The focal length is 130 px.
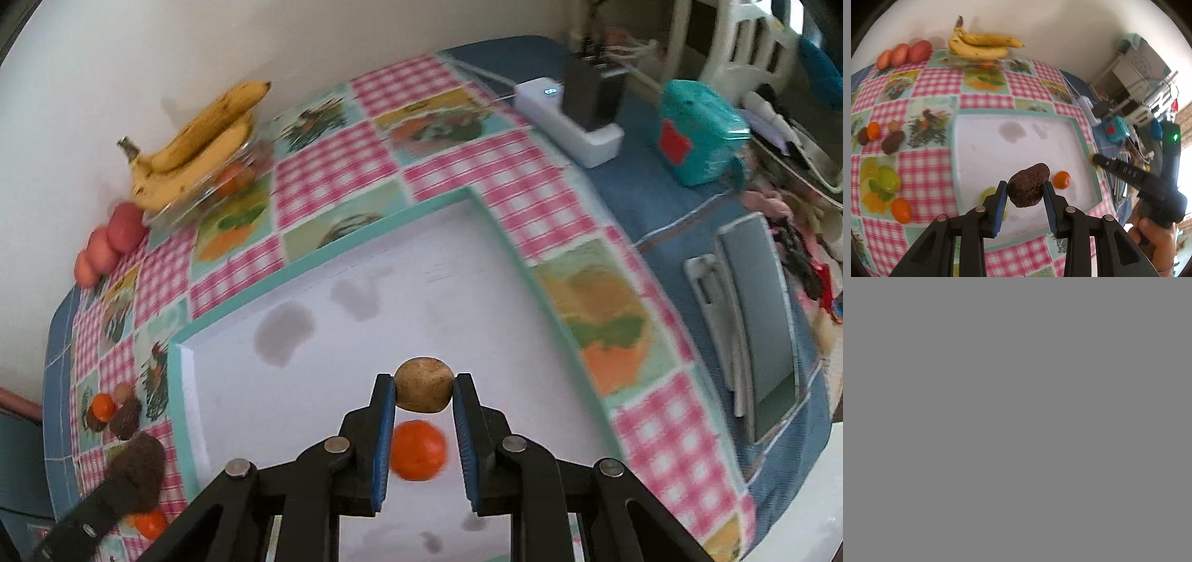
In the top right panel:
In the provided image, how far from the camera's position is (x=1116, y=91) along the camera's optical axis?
2.057ft

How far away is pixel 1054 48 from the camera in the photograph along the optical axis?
39.3cm

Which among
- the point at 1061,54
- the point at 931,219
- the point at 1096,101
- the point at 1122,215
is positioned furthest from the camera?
the point at 1096,101

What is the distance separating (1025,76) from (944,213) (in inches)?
16.15

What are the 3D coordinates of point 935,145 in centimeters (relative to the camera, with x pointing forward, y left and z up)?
(18.9, 15.3, 0.9)

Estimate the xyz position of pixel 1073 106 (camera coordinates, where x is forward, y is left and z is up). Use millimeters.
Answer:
(383, -160, 141)

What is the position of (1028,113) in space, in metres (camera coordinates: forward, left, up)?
(0.267, -0.010, 0.076)

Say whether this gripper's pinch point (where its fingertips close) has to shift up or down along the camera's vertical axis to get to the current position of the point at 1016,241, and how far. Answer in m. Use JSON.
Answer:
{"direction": "down", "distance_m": 0.104}

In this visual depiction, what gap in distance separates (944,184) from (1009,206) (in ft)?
0.365

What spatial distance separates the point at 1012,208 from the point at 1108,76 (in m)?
0.747

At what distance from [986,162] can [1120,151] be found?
523mm

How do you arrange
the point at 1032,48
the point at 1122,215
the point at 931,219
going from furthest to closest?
1. the point at 1032,48
2. the point at 1122,215
3. the point at 931,219

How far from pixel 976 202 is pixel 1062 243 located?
18.4cm

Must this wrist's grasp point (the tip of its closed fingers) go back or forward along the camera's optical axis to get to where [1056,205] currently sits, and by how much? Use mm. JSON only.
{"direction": "back", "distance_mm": 54}

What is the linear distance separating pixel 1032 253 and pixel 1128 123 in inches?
27.45

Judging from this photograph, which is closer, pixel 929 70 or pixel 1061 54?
pixel 929 70

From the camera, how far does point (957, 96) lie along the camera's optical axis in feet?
0.773

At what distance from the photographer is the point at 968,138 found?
0.217m

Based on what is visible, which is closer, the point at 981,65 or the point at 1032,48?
the point at 981,65

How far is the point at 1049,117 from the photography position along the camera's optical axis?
29.8 centimetres

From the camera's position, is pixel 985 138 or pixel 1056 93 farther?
pixel 1056 93

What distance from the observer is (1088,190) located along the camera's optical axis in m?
0.284

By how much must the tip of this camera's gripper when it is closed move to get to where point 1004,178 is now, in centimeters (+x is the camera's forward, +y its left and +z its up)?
(8.6, 3.2, -1.3)

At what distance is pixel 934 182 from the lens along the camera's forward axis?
0.550ft

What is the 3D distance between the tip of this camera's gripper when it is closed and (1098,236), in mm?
89

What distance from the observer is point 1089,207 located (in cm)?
25.7

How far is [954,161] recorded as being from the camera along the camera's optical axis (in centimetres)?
17.5
